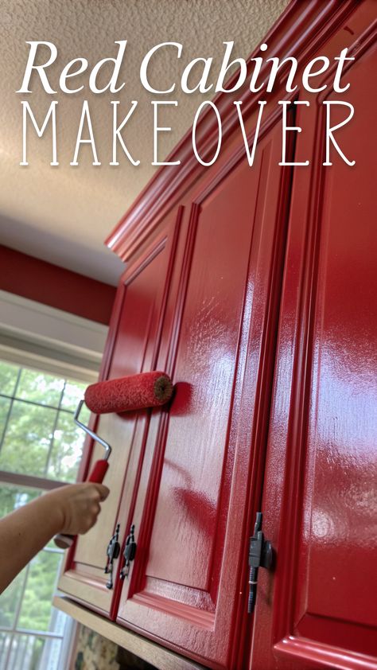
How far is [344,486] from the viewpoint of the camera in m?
0.66

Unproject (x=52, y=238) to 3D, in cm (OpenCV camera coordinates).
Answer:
(-49, -35, 209)

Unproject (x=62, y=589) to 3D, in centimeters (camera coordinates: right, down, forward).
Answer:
(-32, 65, 149)

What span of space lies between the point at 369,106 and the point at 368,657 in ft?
2.25

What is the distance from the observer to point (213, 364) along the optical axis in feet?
3.35

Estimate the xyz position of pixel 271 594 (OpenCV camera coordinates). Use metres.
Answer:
(0.10, 0.31, 0.70)

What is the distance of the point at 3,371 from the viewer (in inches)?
85.9

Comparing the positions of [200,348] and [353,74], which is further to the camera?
[200,348]

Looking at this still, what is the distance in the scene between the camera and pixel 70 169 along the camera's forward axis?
5.55 ft

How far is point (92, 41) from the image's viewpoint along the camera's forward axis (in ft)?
4.08

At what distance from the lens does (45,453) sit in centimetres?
217

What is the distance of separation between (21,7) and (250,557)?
3.72 ft

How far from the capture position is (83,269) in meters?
2.29

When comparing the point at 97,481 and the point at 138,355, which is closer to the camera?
the point at 97,481

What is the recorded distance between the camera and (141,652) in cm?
97

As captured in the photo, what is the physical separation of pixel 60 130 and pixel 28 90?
0.50ft

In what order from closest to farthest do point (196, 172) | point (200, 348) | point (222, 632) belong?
point (222, 632)
point (200, 348)
point (196, 172)

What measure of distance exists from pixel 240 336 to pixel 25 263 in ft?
4.84

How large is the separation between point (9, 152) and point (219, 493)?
1.22 m

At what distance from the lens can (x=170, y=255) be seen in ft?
4.49

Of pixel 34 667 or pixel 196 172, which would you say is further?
pixel 34 667

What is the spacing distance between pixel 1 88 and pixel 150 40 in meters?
0.43

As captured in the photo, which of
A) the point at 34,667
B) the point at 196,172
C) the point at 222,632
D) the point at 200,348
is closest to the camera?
the point at 222,632
